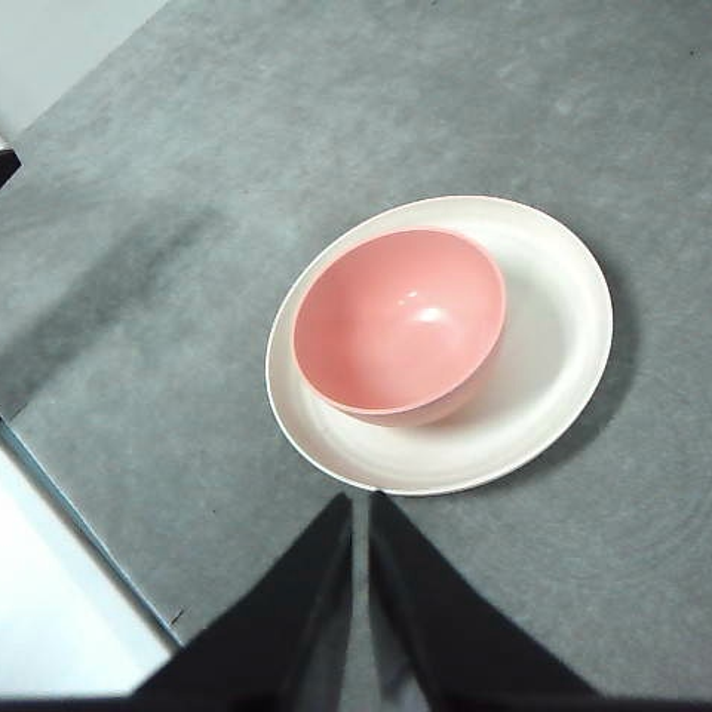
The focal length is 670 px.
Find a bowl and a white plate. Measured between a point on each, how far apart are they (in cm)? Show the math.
Bowl: pixel (399, 322), depth: about 40.8 cm
White plate: pixel (558, 330), depth: about 37.5 cm
Difference across the image: about 8.7 cm
Depth difference = 40.8 - 37.5 = 3.3 cm
Total distance = sqrt(difference across the image^2 + depth difference^2) = sqrt(8.7^2 + 3.3^2) = 9.3 cm
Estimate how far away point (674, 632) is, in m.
0.29
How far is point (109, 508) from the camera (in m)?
0.42
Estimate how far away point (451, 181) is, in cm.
47.5
